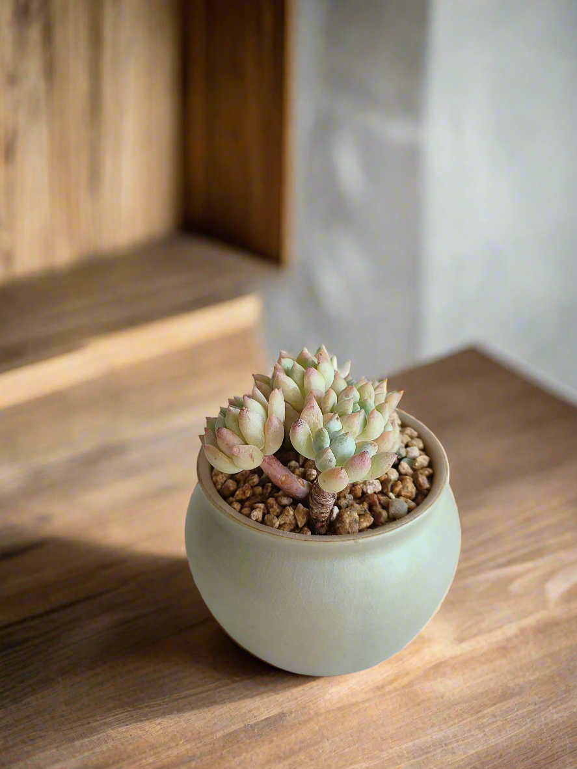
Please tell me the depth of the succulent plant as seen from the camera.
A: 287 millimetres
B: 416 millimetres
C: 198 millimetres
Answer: B
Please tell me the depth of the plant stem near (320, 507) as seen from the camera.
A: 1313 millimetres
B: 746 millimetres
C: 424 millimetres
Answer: C
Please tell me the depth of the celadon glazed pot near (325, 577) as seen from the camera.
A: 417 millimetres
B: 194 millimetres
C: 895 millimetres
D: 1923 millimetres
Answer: A
